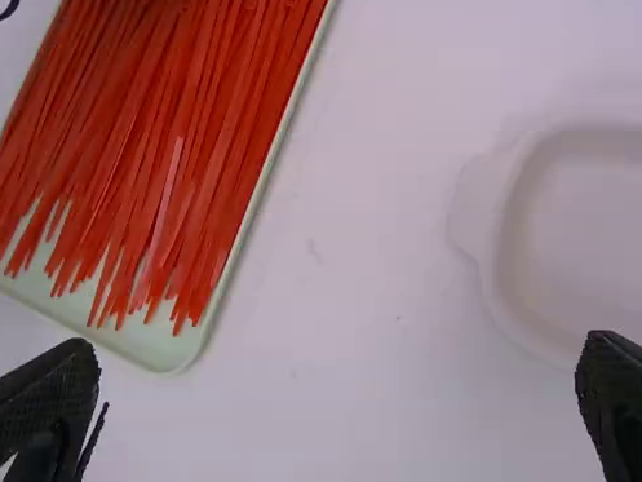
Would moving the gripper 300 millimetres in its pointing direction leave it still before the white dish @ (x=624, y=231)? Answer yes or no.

No.

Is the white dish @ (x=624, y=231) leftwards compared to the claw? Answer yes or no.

No.

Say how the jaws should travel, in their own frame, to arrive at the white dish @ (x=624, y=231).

Right 172 millimetres, then down 88 millimetres, then forward 188 millimetres.

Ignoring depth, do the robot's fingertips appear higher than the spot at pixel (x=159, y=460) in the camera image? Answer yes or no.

Yes.

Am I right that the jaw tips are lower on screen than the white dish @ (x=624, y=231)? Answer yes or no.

Yes.

